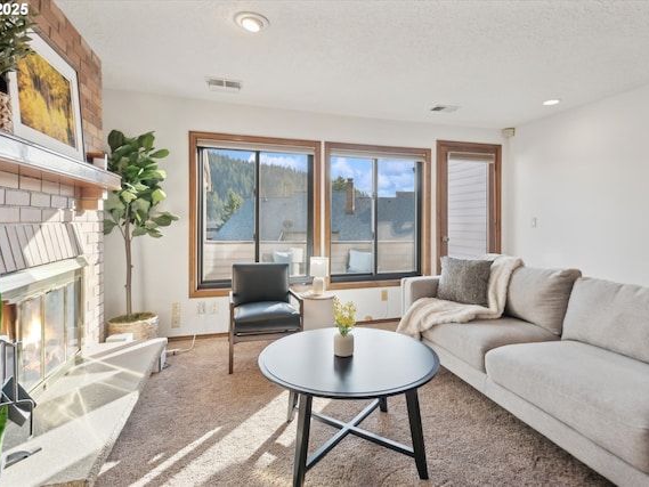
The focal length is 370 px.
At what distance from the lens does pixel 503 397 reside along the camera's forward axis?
80.8 inches

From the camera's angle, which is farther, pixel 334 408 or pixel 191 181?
pixel 191 181

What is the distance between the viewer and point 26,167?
1.67m

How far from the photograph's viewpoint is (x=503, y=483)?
1615mm

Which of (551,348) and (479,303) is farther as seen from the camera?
(479,303)

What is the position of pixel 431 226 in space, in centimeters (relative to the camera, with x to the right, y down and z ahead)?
(134, -21, 451)

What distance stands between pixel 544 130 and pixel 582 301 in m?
2.76

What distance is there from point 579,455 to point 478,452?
1.48 ft

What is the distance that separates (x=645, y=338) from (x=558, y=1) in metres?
1.91

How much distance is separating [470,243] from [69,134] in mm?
4573

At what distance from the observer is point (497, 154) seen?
4750mm

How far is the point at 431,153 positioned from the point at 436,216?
2.56ft

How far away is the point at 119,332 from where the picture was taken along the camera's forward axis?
3.13 metres

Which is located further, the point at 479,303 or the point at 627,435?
the point at 479,303

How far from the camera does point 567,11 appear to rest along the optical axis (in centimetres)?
213

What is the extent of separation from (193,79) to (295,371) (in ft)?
8.87

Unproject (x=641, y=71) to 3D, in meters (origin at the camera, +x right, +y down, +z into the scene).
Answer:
(2.59, -1.40, 2.89)

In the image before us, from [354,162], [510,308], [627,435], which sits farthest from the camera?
[354,162]

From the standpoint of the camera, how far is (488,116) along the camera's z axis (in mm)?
4216

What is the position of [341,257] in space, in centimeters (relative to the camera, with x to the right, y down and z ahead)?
(21, 16, 440)

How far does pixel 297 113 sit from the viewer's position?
4061 millimetres

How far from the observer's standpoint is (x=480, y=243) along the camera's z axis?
494 cm

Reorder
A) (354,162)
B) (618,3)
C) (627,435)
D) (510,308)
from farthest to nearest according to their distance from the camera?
(354,162), (510,308), (618,3), (627,435)
